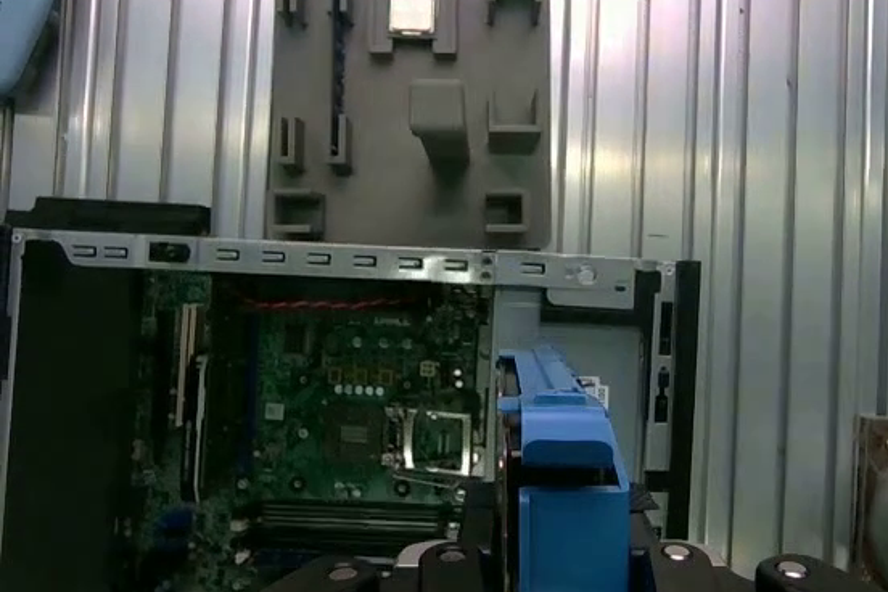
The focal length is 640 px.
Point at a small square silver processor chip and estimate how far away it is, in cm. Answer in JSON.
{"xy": [412, 8], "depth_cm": 46.9}
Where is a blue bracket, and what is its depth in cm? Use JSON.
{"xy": [573, 528], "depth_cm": 12.1}
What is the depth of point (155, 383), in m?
0.452
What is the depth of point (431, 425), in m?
0.460
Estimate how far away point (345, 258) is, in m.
0.308
